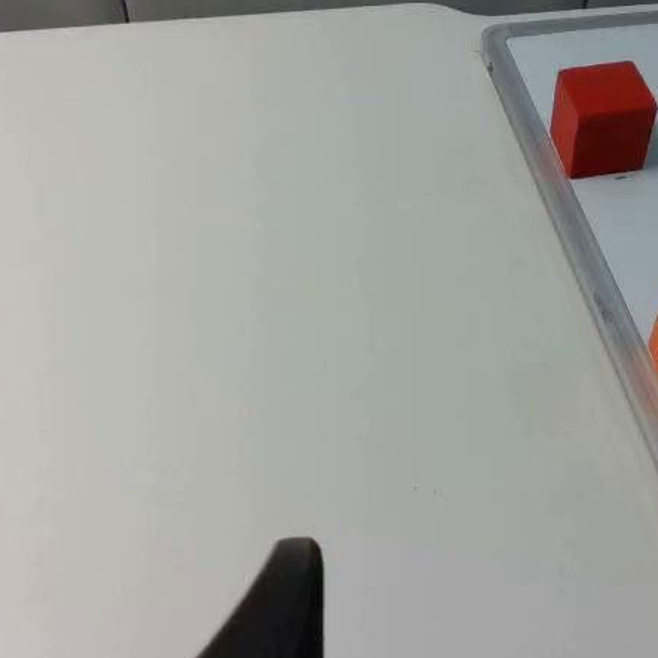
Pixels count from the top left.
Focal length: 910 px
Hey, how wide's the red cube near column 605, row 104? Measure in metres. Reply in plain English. To fit around the red cube near column 605, row 104, the fingers should spread 0.067 m.
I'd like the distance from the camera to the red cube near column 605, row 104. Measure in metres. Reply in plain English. The camera is separated from the red cube near column 605, row 104 by 0.560 m.
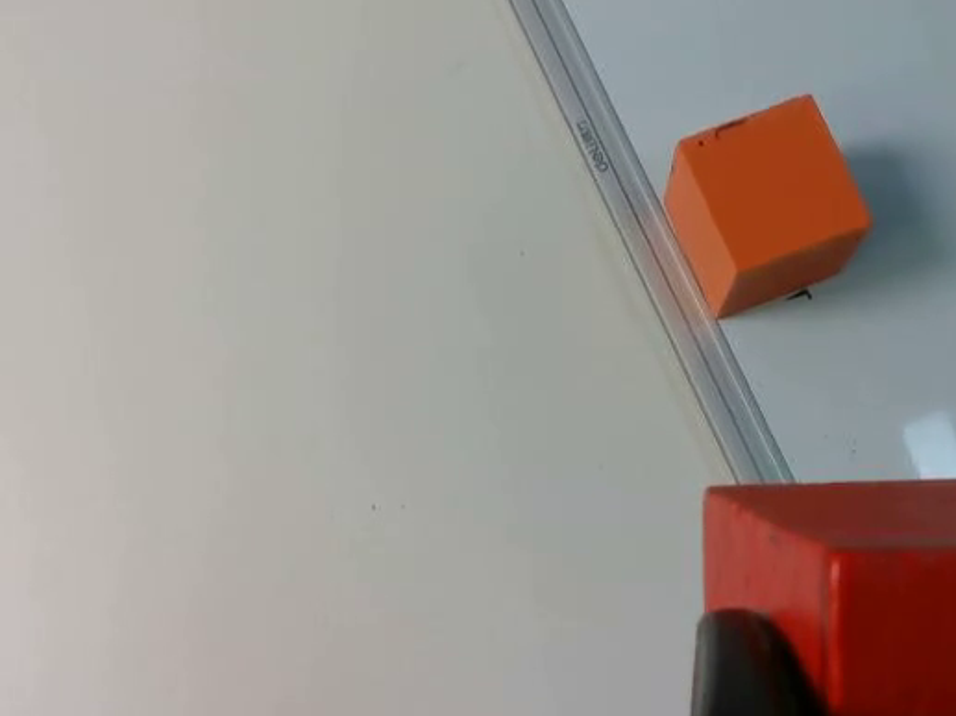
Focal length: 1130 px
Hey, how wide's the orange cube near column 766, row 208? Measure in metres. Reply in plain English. To fit around the orange cube near column 766, row 208, the fingers should spread 0.065 m.
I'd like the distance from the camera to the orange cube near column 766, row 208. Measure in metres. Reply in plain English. The camera is separated from the orange cube near column 766, row 208 by 0.372 m.
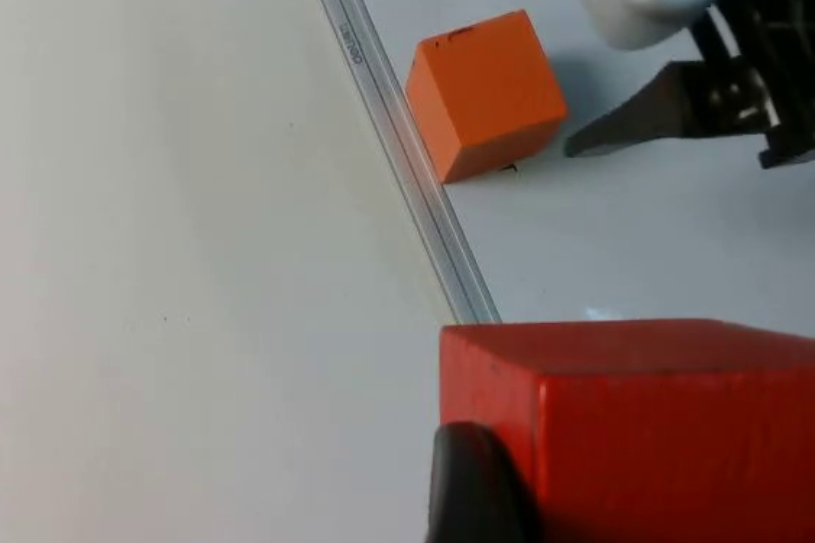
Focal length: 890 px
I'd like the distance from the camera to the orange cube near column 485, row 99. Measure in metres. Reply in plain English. The camera is separated from the orange cube near column 485, row 99 by 0.369 m.
